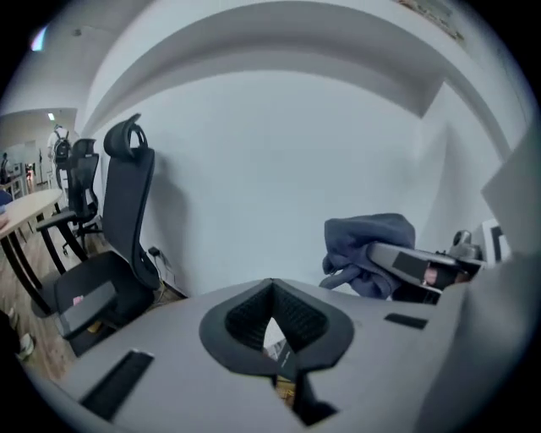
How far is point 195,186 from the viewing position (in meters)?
0.483

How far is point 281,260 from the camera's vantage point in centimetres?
48.8

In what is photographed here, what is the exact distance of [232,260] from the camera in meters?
0.557

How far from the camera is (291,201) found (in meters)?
0.408

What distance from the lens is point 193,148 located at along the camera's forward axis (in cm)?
43.3

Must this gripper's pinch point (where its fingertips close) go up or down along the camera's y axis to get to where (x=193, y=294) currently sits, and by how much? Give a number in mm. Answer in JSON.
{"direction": "down", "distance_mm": 508}

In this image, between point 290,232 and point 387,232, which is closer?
point 387,232

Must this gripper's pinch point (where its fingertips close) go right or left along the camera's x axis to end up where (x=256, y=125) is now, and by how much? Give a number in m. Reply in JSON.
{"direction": "left", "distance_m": 0.050}

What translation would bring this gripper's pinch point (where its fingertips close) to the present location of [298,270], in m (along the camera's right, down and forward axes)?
(0.110, 0.166, 0.378)

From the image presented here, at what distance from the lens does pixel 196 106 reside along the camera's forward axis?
374 millimetres

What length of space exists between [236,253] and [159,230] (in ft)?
1.773

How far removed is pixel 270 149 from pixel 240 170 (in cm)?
12.3

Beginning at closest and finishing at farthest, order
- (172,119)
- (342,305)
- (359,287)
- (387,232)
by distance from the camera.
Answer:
(342,305) → (387,232) → (359,287) → (172,119)

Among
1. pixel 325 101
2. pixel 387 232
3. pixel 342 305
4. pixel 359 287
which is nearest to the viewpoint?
pixel 342 305

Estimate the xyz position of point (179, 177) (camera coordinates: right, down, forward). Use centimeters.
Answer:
(-40.3, -17.5, 49.0)

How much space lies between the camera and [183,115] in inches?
15.59

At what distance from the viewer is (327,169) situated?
1.147ft

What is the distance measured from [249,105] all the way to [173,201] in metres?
0.538

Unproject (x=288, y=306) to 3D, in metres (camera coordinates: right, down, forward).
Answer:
(0.014, 0.066, 0.081)

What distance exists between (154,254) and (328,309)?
1.046m

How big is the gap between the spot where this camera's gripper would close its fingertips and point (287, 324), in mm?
43

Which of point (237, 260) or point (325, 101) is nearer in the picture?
point (325, 101)

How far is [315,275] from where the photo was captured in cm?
47.9

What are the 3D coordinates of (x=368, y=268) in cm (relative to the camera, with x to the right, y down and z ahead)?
(12.2, 6.5, 12.9)

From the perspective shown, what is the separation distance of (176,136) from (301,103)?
521 mm

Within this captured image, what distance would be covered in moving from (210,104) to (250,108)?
175 millimetres

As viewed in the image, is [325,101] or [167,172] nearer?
[325,101]
